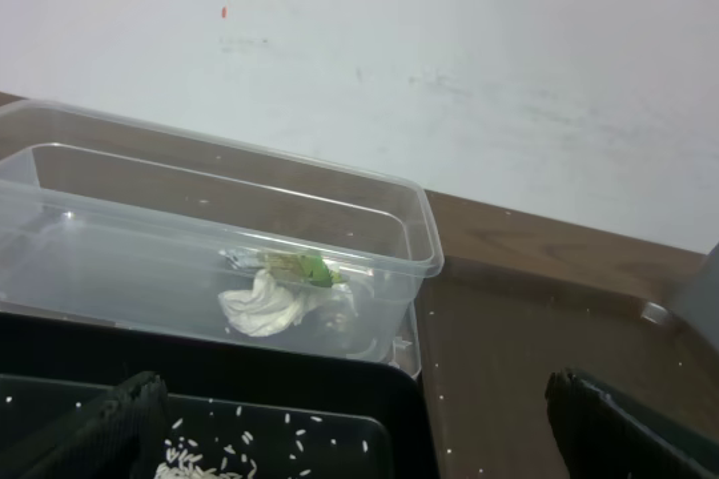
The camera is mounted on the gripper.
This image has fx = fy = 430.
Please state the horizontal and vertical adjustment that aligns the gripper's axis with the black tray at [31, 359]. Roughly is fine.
Left by 189mm; down by 100mm.
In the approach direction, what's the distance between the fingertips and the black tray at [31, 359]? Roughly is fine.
122mm.
